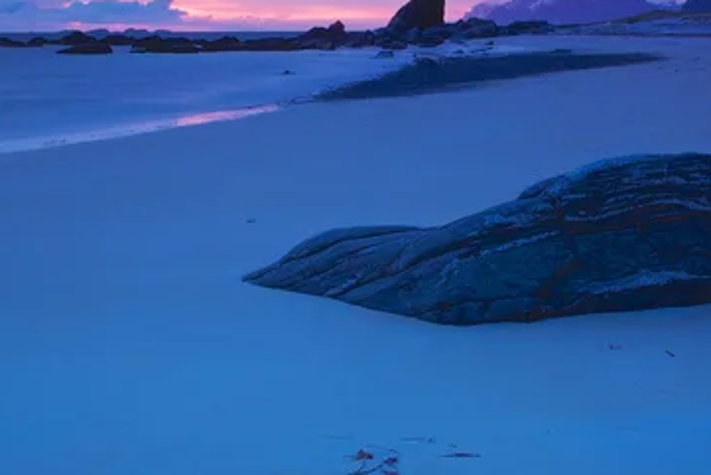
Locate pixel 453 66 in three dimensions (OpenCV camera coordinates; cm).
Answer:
(277, -481, 2695)

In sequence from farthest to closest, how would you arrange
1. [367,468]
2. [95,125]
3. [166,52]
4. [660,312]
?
[166,52] > [95,125] > [660,312] > [367,468]

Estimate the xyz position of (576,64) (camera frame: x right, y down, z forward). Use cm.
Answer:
(583, -457, 2526)

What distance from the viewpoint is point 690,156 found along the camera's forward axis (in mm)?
4926

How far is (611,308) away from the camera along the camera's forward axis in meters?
4.59

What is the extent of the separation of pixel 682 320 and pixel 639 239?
0.45m

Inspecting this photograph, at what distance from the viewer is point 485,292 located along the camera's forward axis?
4.61m

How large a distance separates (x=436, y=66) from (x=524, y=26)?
40.8m

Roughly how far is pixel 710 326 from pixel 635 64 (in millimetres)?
20172

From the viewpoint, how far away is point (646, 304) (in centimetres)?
461

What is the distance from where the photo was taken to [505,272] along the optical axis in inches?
184

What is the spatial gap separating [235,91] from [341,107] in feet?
29.7

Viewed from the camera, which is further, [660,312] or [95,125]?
[95,125]

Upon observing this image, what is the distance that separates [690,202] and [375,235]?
179 cm

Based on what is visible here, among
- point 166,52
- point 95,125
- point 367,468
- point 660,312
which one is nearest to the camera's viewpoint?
point 367,468

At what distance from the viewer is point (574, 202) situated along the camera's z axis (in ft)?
15.6

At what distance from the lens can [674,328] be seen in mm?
4341

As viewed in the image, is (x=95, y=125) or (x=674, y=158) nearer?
(x=674, y=158)

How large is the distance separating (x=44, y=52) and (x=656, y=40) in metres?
42.4

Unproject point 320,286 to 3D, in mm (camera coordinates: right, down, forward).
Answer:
(-190, 264, 5265)

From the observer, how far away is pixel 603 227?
4.68m

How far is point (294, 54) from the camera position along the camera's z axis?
49665 mm

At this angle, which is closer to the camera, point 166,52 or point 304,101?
point 304,101
